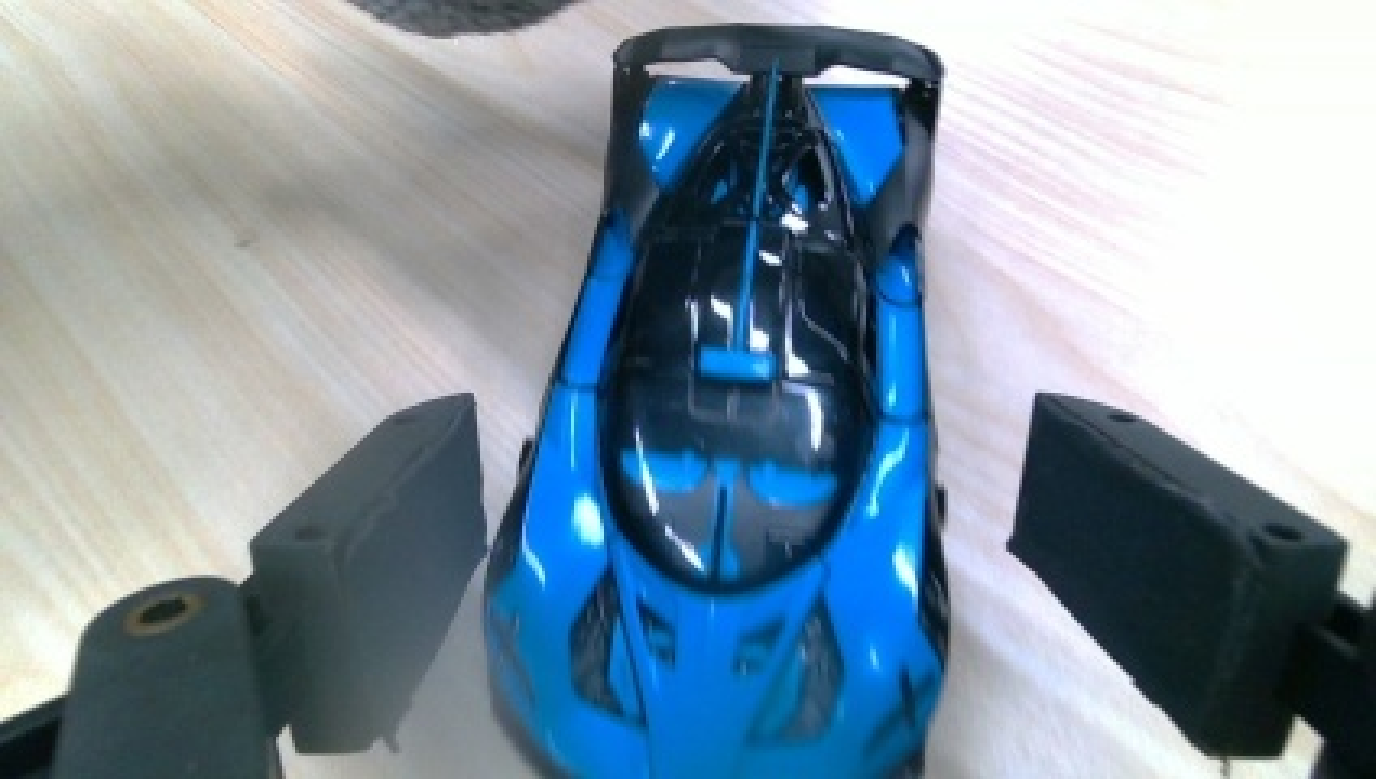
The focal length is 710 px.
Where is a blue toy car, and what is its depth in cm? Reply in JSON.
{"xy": [715, 598], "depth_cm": 9.9}
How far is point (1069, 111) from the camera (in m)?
0.181
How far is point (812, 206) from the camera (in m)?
0.126
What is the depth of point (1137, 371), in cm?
14.2
